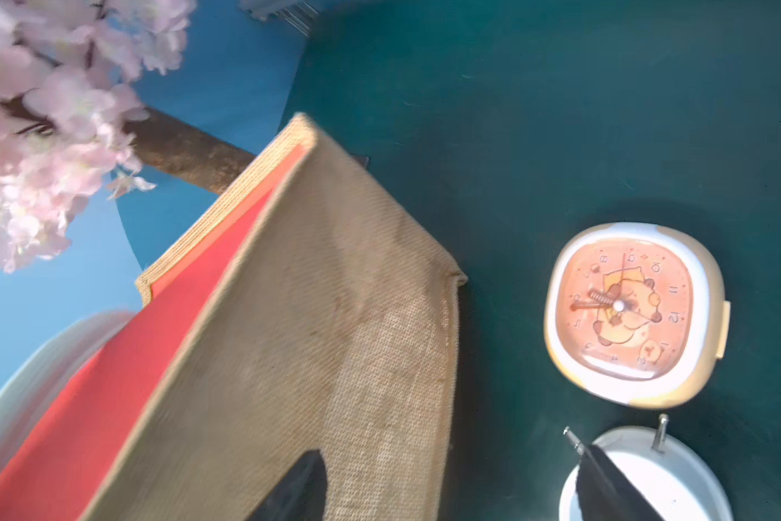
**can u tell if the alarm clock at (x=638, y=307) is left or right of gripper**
right

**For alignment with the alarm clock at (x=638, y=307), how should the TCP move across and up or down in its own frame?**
right: 0.115 m, down: 0.025 m

